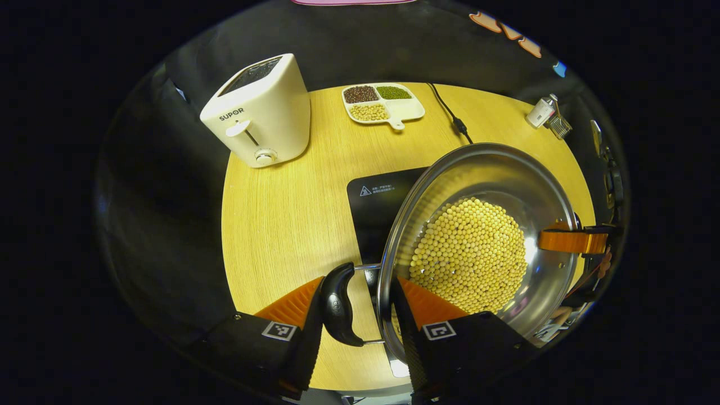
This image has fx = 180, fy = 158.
- What distance is the pot located at (484, 236) from the camera at?
- about 190 mm
- What distance is point (297, 229) from the camera at?
- about 246 mm
- What distance is the cooktop located at (382, 208) from the camera at?
- about 245 mm
- What distance is point (261, 325) from the camera at?
- about 62 mm
